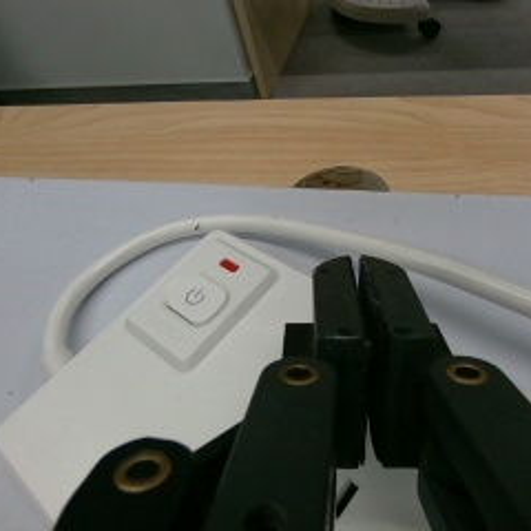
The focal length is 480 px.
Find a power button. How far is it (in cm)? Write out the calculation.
Position in the image: (198, 297)
Endpoints: (181, 317), (208, 279)
Span in pixels = sqrt((208 - 181)^2 + (317 - 279)^2) = 47 px
Actual span ≈ 1.3 cm
Distance from the camera = focal length * actual span / span in pixels = 480 * 1.3 / 47 = 13.3 cm
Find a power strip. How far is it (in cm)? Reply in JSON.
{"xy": [160, 381], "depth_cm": 12.2}
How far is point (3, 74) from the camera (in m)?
1.490
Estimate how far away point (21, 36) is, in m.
1.373
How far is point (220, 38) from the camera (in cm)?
128.6
